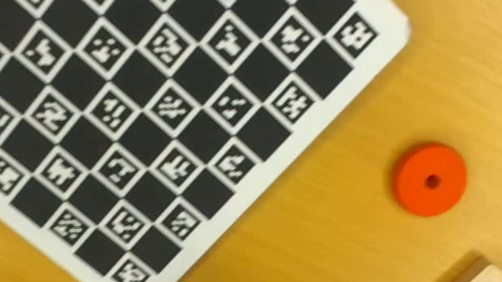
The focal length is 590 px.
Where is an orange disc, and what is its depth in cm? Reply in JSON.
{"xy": [432, 169], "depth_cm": 29.5}
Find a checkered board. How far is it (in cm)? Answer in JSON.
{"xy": [108, 72], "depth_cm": 27.3}
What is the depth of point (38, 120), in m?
0.281
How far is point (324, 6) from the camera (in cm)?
26.2
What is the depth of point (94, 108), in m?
0.279
